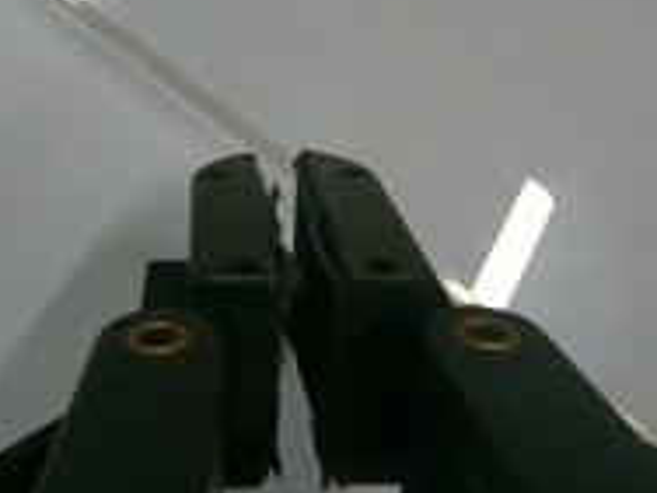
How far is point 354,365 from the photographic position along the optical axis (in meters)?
0.086

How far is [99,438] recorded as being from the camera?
0.061 metres

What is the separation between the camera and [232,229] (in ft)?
0.308

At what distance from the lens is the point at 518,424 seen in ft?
0.221

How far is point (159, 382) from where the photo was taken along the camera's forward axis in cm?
6.9

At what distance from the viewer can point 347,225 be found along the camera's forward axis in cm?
9.6

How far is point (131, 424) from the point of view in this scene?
63 mm

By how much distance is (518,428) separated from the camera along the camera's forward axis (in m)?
0.067
